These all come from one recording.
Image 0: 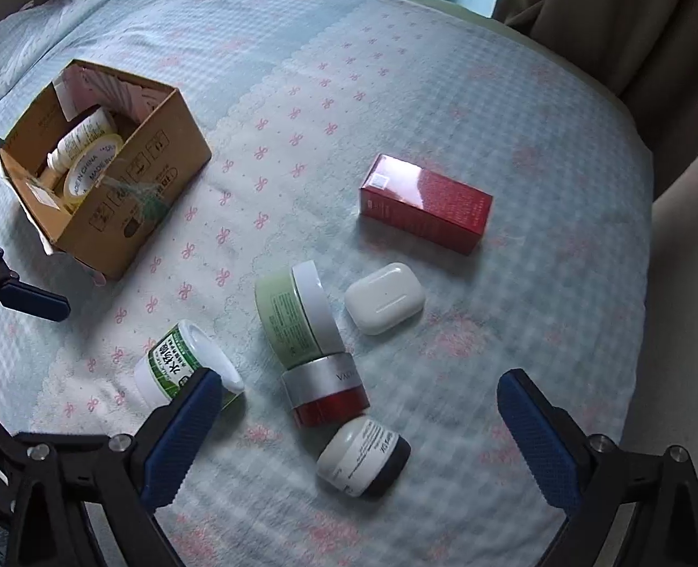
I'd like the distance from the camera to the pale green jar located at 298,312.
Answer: 7.7 in
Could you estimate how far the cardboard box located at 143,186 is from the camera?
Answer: 9.6 in
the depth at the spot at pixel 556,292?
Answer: 10.1 in
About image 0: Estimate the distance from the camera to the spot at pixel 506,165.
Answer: 11.8 in
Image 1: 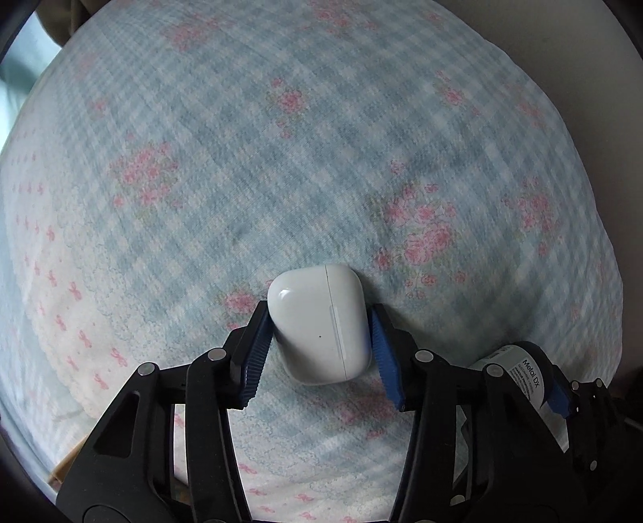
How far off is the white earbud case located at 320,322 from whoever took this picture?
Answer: 4.1 in
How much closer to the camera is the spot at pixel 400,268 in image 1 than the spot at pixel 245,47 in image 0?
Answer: 9.9 in
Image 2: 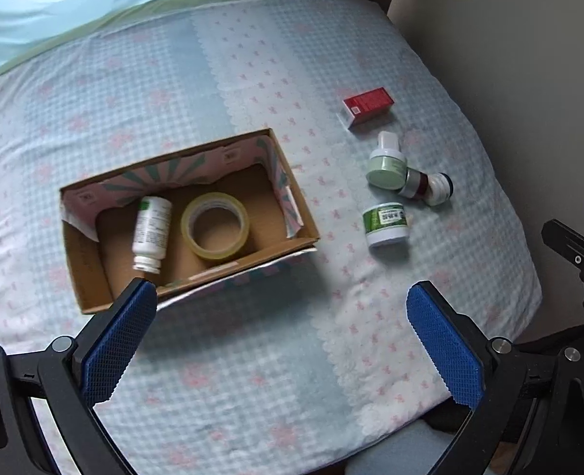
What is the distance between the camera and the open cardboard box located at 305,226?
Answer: 14.9 in
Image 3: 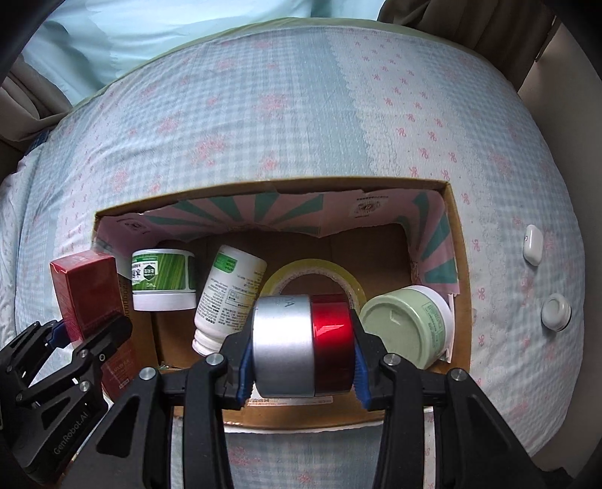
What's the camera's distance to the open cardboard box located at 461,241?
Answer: 5.3 in
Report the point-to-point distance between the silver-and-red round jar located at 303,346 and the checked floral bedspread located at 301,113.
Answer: 11.1 in
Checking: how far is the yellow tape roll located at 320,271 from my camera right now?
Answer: 7.7 in
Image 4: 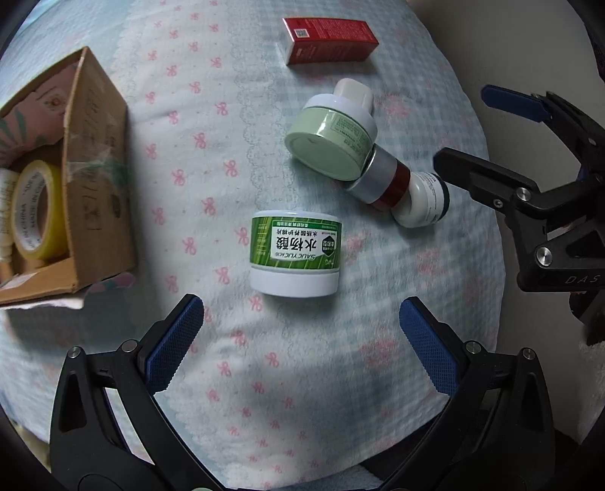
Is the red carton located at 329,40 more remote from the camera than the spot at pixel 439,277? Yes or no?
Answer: no
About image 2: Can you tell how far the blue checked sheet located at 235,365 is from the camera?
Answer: 15.7 in
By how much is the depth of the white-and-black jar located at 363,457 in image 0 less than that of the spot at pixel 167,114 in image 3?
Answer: 3.8 in
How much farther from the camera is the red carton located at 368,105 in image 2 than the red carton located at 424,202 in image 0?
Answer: 9.8 in
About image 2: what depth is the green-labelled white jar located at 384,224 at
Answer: 16.9 in
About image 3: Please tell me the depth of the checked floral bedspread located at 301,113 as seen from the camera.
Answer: 10.2 in
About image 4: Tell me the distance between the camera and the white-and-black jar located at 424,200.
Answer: 7.4 in
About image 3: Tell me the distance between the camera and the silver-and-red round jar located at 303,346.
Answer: 3.4 in
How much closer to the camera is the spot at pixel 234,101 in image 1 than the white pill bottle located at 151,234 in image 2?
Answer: 10.2 in
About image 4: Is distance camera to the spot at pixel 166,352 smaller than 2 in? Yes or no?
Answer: no
